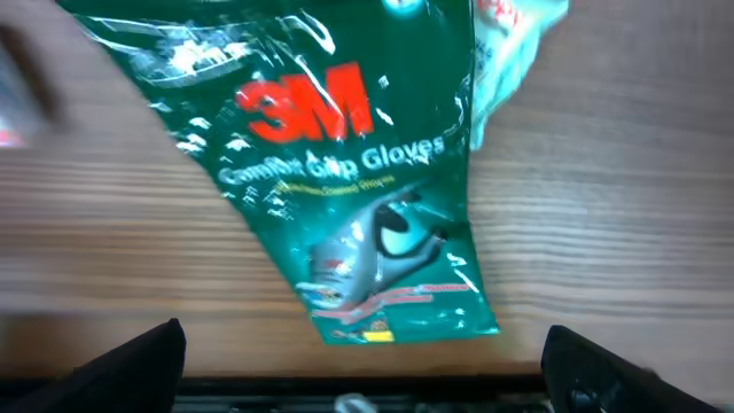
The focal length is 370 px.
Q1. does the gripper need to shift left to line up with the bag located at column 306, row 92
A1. yes

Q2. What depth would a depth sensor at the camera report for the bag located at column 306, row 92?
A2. approx. 15.9 cm

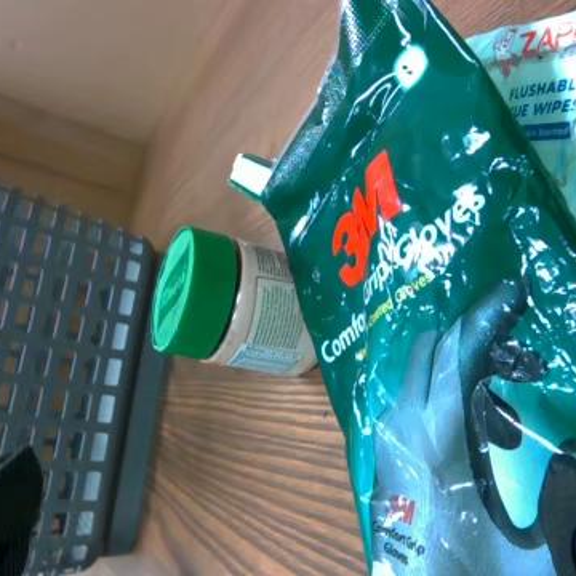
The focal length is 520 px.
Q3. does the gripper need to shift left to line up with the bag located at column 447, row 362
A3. no

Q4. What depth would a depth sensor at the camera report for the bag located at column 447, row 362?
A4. approx. 16.1 cm

